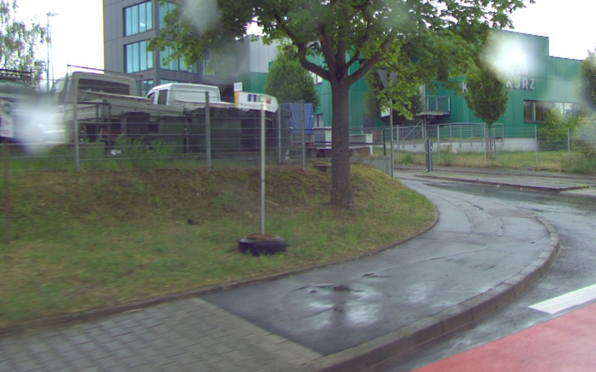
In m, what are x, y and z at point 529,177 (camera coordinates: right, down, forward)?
(9.77, -0.35, 22.44)

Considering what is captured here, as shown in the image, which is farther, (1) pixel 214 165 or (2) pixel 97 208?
(1) pixel 214 165

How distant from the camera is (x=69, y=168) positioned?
8.87 metres

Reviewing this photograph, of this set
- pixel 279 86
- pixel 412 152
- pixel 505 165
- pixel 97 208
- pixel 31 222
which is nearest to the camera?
pixel 31 222

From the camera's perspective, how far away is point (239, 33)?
9793 millimetres

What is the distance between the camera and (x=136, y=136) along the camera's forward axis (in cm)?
1120

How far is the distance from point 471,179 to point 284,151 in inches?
388

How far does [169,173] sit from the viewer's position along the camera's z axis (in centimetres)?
968

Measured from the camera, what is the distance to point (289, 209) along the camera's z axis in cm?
986

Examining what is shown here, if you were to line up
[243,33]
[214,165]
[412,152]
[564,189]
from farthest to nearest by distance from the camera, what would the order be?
[412,152]
[564,189]
[214,165]
[243,33]

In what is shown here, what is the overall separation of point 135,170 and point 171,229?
1.93 m

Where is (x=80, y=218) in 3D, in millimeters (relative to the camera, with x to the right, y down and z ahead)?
(-3075, 435, 7666)

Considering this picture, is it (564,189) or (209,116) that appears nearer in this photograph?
(209,116)

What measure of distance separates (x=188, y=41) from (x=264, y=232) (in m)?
4.21

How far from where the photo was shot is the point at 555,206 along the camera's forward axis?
1289cm

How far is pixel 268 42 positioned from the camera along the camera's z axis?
13.3 meters

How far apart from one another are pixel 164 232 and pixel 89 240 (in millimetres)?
928

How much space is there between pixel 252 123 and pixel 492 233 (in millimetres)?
5109

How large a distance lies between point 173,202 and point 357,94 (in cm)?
3484

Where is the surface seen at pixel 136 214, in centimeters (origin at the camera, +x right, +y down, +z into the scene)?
(-244, 42, 821)

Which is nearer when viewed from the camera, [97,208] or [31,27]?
[97,208]

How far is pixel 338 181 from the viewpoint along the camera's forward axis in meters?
10.3

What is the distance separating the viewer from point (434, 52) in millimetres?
8033
